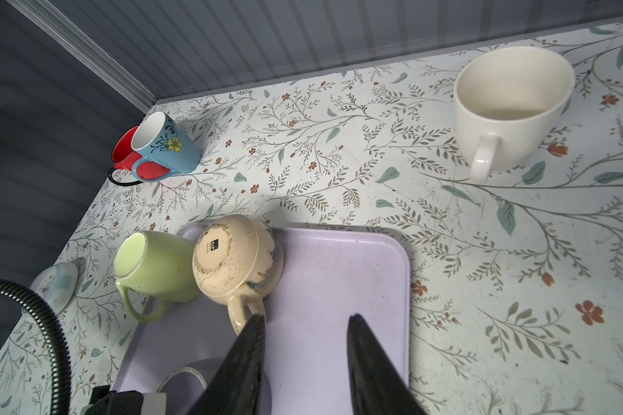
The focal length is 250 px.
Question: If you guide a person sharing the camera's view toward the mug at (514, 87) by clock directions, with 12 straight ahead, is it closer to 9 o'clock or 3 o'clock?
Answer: 3 o'clock

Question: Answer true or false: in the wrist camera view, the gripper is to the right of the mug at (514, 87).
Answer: false

